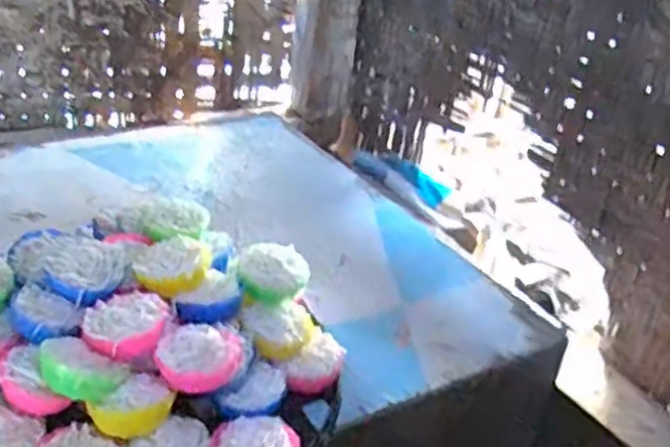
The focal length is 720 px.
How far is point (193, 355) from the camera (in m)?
0.52
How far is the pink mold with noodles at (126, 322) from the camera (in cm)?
52.9
